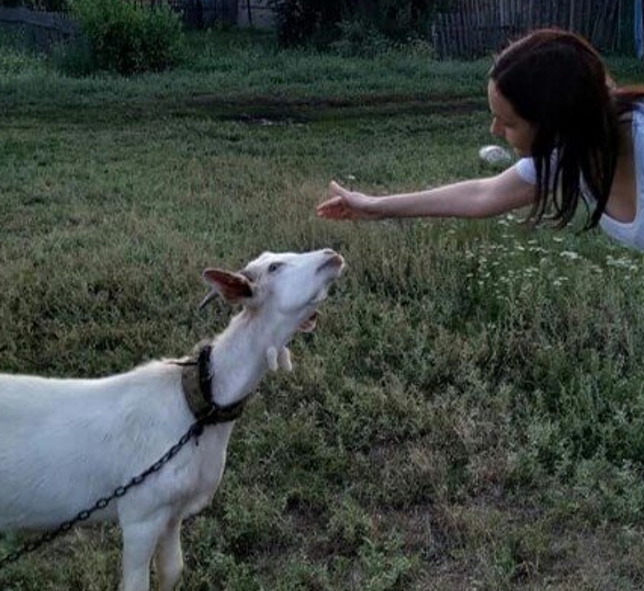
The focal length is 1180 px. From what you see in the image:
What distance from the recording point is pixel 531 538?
451cm

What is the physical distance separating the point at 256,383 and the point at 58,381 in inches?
28.7

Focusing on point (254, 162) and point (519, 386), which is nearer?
point (519, 386)

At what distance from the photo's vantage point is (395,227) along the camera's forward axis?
8366 millimetres

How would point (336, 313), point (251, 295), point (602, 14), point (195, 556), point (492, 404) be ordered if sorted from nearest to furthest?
point (251, 295), point (195, 556), point (492, 404), point (336, 313), point (602, 14)

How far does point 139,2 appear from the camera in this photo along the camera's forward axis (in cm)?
2273

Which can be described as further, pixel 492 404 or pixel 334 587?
pixel 492 404

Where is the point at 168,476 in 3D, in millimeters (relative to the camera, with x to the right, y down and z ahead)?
(-484, 574, 3739)

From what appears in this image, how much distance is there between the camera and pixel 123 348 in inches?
261

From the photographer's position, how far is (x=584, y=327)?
250 inches

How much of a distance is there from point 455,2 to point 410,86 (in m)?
7.42

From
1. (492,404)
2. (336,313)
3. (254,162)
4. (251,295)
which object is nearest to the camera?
(251,295)

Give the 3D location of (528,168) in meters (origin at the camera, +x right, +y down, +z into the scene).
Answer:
(0.61, -0.37, 3.44)

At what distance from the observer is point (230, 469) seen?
5.33 meters

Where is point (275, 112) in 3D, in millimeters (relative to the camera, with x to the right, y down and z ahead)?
(-669, -2667, 17242)

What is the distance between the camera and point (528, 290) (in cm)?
678

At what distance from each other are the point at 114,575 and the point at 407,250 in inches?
146

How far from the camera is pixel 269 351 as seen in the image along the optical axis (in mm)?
3729

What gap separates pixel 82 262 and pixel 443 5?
19.9 meters

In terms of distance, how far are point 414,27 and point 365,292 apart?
19736mm

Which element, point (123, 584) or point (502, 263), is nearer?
point (123, 584)

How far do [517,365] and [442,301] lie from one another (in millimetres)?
888

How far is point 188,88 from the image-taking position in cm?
1964
